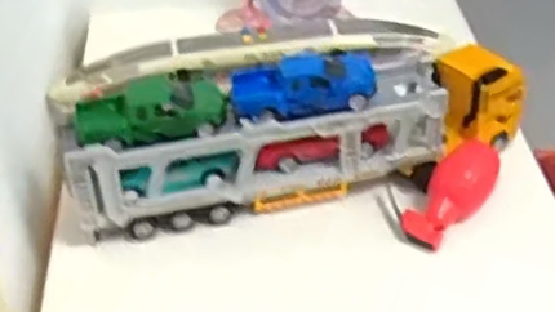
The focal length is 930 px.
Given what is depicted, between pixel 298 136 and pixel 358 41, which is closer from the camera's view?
pixel 298 136

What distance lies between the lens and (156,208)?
2.301ft

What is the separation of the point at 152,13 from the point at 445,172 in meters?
0.670

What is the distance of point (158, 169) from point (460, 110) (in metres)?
0.244

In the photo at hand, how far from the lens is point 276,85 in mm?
690

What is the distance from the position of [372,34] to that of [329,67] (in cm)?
17.2

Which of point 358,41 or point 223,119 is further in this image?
point 358,41

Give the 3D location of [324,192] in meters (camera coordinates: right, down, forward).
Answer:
(0.037, 0.029, 0.726)

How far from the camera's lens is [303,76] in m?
0.678

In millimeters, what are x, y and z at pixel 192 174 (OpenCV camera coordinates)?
(-64, 14, 699)

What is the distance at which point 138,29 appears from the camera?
4.184ft

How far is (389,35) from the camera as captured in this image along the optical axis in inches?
33.88

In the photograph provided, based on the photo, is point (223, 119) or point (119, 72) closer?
point (223, 119)

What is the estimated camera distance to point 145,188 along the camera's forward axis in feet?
2.275

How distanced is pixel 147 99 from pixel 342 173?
0.538 feet

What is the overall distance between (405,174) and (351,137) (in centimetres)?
6.9

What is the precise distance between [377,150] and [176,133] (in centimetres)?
16.7

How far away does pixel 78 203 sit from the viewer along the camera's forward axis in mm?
685

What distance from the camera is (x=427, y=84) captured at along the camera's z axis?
0.737m

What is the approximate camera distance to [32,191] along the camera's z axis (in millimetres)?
751

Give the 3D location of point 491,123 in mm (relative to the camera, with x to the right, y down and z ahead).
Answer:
(175, -27, 755)
